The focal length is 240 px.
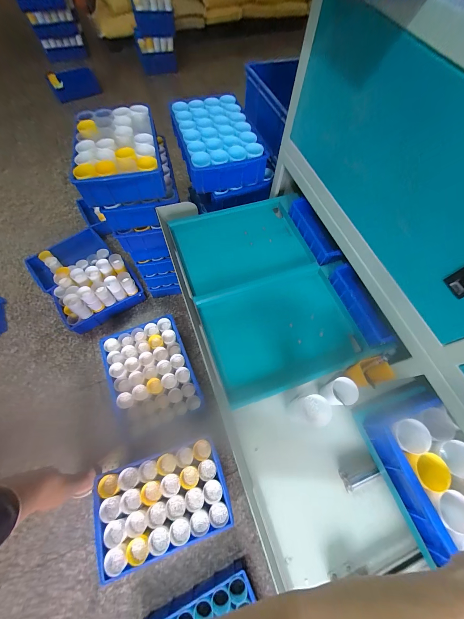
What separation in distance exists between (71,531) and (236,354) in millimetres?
987

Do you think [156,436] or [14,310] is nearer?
[156,436]

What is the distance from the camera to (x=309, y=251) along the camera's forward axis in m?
0.77

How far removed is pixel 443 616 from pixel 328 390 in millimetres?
411

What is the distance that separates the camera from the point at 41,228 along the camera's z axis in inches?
58.17

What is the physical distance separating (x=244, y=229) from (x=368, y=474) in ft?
2.42

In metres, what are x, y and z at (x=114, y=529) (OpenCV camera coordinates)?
(-0.355, 0.667, 0.739)

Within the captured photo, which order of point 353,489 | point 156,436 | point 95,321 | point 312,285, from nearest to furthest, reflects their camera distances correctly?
1. point 353,489
2. point 312,285
3. point 156,436
4. point 95,321

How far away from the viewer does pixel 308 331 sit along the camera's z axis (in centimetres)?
68.5

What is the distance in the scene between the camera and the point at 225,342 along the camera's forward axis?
0.68m

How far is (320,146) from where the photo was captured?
64.9cm

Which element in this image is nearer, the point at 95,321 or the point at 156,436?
the point at 156,436

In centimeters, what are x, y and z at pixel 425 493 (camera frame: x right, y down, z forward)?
(36.5, 34.7, 45.9)

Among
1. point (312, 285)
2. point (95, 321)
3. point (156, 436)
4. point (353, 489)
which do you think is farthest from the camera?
point (95, 321)

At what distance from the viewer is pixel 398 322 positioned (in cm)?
59.3

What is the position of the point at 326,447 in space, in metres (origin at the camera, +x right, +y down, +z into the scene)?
(0.231, 0.335, 0.594)

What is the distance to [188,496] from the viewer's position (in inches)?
31.26

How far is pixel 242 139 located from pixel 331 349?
2.497 ft

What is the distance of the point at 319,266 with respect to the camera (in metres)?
0.75

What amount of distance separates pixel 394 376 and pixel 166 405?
88.3 centimetres

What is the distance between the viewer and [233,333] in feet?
2.26

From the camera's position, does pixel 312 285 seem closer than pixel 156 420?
Yes

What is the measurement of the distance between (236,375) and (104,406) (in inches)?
32.13
